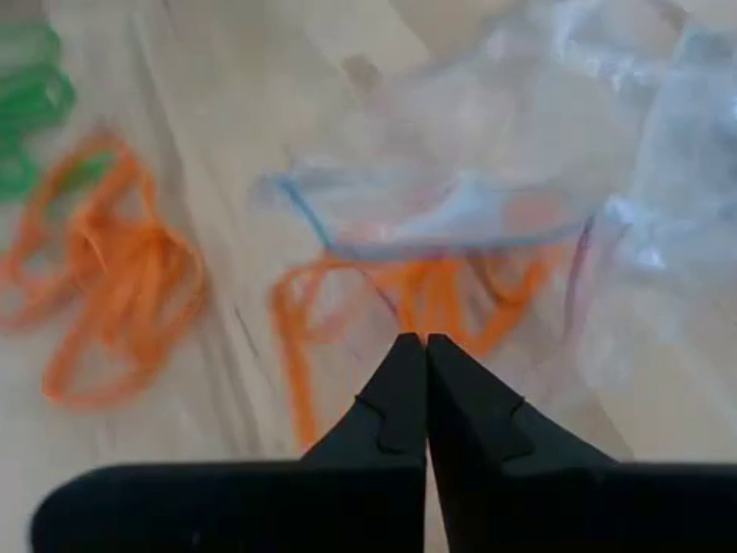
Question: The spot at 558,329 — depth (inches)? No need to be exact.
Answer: In camera coordinates, the spot at 558,329 has a depth of 7 in.

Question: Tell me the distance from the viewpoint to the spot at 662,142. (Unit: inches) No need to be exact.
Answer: Along the camera's viewing axis, the spot at 662,142 is 8 in out.

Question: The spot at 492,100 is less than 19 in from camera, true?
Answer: Yes.

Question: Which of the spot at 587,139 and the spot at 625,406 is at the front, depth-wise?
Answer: The spot at 587,139 and the spot at 625,406 differ in depth, and the closer of them is the spot at 625,406.

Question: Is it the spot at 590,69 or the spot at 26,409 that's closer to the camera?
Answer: Comparing the spot at 590,69 and the spot at 26,409, the smaller distance from the camera belongs to the spot at 26,409.

